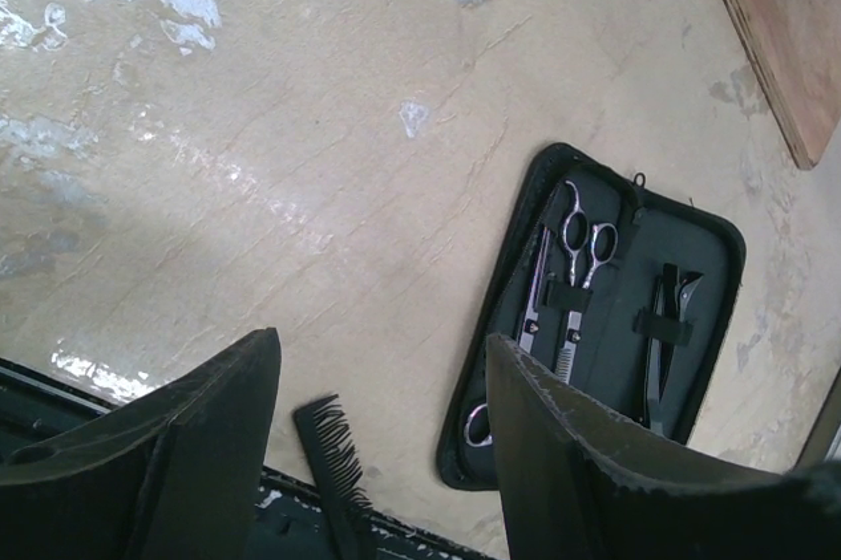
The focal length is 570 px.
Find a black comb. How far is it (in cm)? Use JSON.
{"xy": [320, 420], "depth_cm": 28.0}
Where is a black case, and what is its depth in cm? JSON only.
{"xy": [672, 234], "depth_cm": 38.8}
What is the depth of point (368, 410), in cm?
29.7
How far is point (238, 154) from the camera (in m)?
0.238
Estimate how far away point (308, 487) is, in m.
0.285
